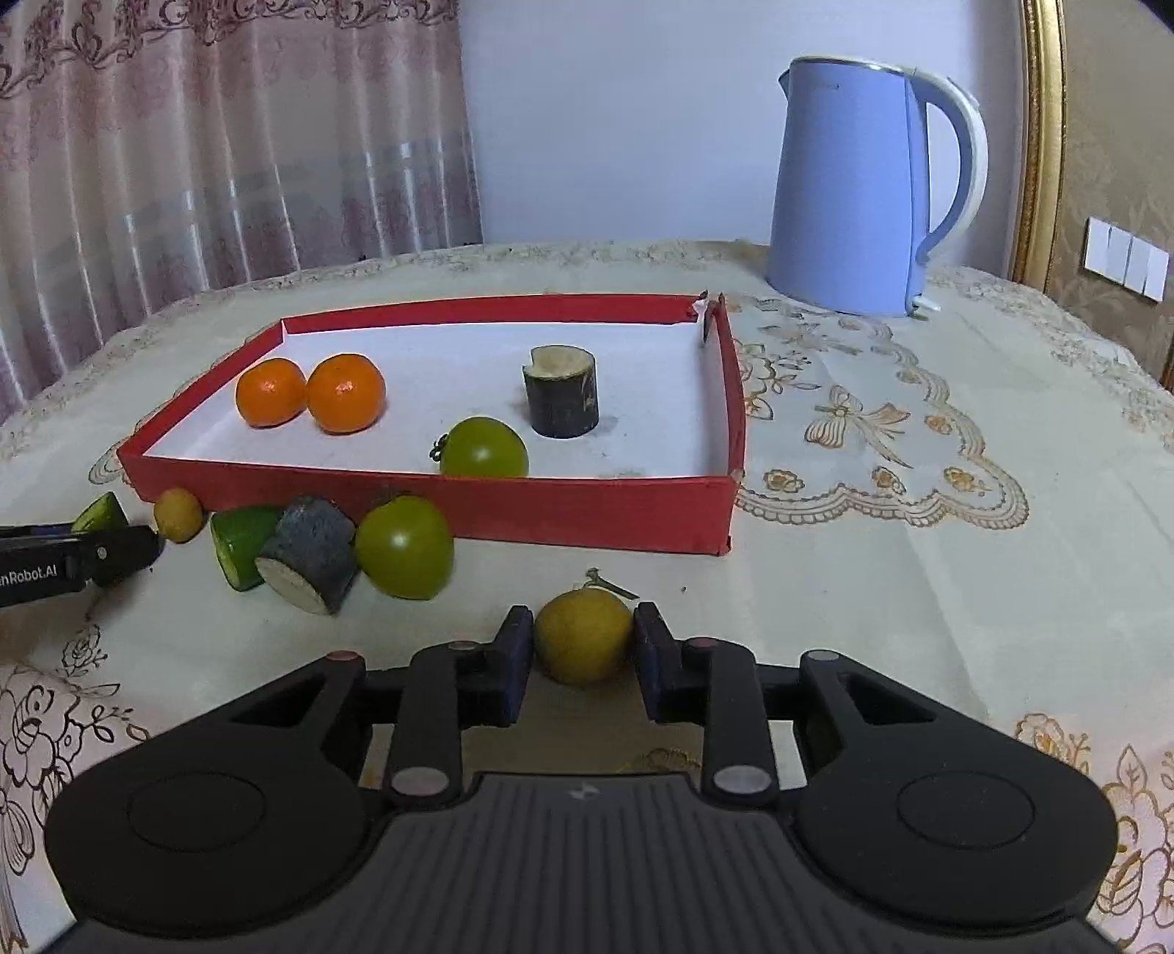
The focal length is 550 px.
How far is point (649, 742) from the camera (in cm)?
14.0
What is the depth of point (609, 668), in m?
0.131
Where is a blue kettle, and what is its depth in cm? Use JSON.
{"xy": [853, 243], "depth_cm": 39.2}
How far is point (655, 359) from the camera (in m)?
0.328
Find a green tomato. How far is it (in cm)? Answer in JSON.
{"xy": [405, 538], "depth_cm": 17.6}
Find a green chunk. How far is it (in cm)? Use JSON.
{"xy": [242, 531], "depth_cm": 18.3}
